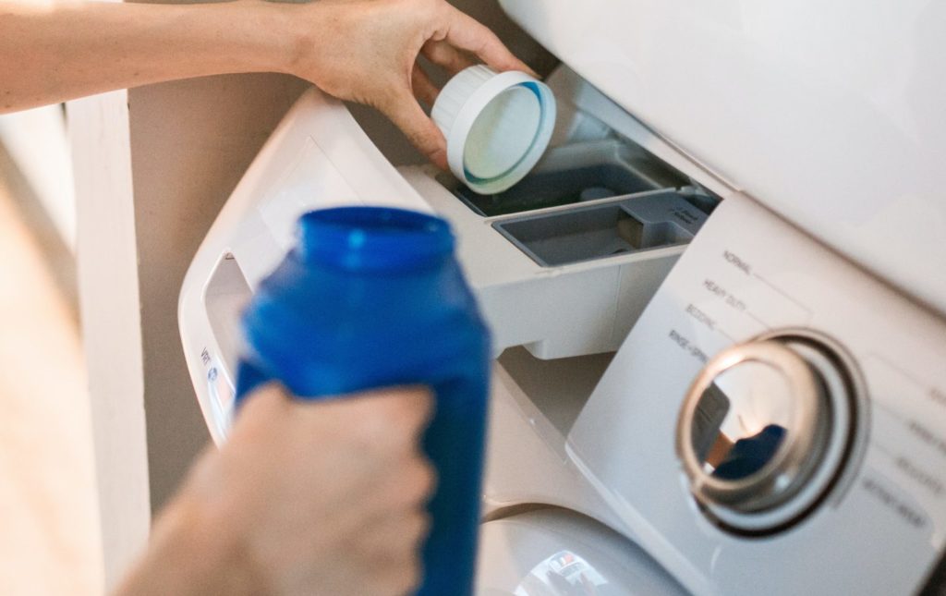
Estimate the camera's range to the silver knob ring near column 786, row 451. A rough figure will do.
0.53 m.
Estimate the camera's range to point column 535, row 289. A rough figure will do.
0.61 m.
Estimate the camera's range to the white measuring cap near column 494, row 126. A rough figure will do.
0.72 m.
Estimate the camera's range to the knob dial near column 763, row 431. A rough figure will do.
0.54 m.
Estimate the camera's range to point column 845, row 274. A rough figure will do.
0.55 m.
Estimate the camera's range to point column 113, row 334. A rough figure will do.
0.83 m.
